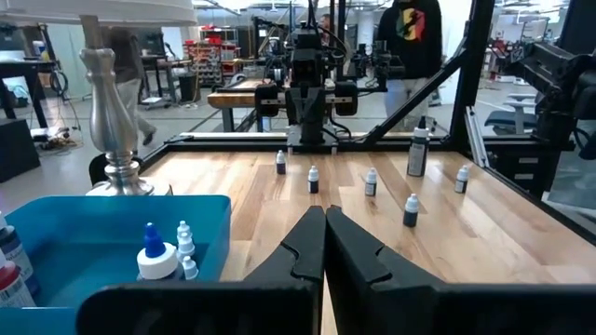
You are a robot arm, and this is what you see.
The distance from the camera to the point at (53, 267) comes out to 0.376 metres.
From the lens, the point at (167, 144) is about 0.865 metres away.
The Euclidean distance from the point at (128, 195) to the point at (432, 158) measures 0.667 metres.
